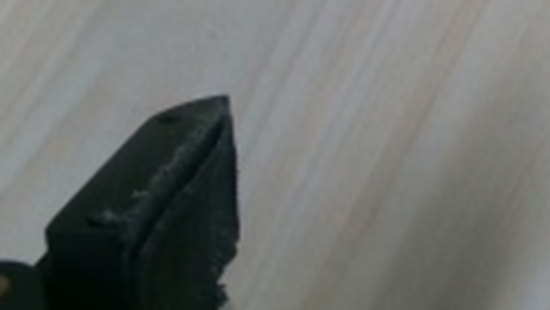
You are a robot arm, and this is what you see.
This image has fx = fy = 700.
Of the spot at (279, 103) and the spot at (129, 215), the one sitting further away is the spot at (279, 103).
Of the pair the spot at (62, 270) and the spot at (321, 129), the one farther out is the spot at (321, 129).
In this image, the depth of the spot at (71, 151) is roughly 0.164 m.
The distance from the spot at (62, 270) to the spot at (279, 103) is 0.089 m.
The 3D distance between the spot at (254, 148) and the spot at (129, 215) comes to 0.086 m.
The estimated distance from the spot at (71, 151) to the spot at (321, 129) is 0.055 m.
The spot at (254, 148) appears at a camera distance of 0.157 m.
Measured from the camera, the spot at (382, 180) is 0.151 m away.
